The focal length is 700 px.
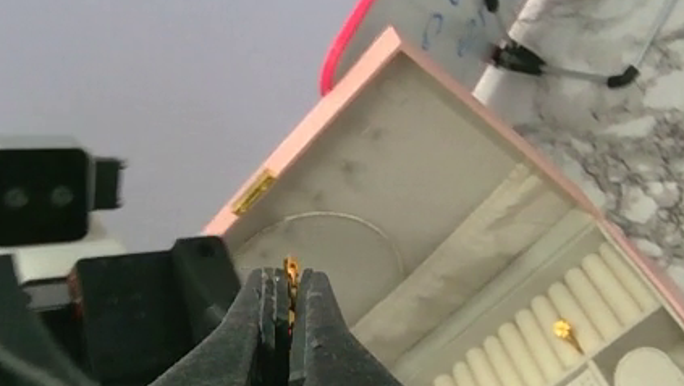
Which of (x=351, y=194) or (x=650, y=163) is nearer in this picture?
(x=351, y=194)

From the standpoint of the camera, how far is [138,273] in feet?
0.890

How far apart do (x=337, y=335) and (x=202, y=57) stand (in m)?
0.614

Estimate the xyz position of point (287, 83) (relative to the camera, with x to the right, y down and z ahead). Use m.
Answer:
(-0.058, -0.114, 0.728)

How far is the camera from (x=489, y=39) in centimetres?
61.9

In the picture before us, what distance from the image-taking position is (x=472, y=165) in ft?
1.356

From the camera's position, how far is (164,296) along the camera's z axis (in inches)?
10.64

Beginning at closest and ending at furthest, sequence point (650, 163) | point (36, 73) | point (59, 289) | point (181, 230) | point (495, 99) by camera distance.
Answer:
point (59, 289) < point (650, 163) < point (36, 73) < point (495, 99) < point (181, 230)

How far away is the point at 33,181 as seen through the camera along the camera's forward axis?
0.271 meters

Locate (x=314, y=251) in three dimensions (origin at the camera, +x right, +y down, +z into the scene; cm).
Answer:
(-1.7, 3.6, 43.1)

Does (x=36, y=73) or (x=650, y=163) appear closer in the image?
(x=650, y=163)

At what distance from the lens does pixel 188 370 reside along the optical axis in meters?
0.090

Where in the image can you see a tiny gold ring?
(291,273)

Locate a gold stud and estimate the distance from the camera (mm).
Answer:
(563, 328), 412 mm

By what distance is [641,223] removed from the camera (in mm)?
493

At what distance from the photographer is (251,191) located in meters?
0.383

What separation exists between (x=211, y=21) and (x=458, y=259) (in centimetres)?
37.3

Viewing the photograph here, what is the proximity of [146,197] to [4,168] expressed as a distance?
1.437 ft

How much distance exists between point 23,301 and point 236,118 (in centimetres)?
50.1
